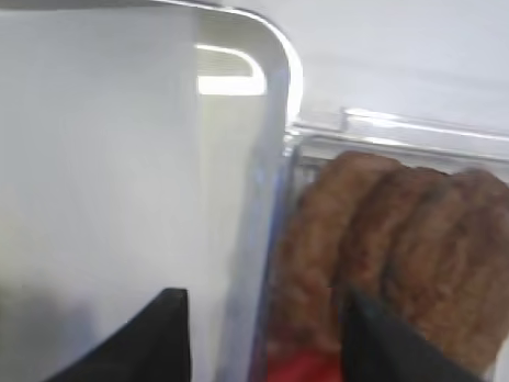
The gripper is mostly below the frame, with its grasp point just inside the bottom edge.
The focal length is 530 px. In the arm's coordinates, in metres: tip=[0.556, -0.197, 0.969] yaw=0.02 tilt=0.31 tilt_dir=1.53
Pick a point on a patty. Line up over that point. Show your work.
Patty: at (309, 243)
Where the gripper would land: (263, 284)
Offset right in the image: about 0.017 m
Offset up in the image: about 0.019 m
Image right, in the arm's axes = (cos(yaw), sin(yaw)) = (cos(0.02), sin(0.02)) = (1.000, 0.020)
Image up, in the arm's axes = (-sin(yaw), cos(yaw)) = (-0.020, 1.000)
Move = offset right * image right + offset up * image up = 0.017 * (1.000, 0.020) + 0.019 * (-0.020, 1.000) = (0.017, 0.019) m
Target = tip + move = (0.556, -0.197) + (0.017, 0.019) = (0.573, -0.178) m
Distance to move = sqrt(0.017^2 + 0.019^2) = 0.025 m
Lined up before the move (within 0.02 m)? 0.025 >= 0.02, so no
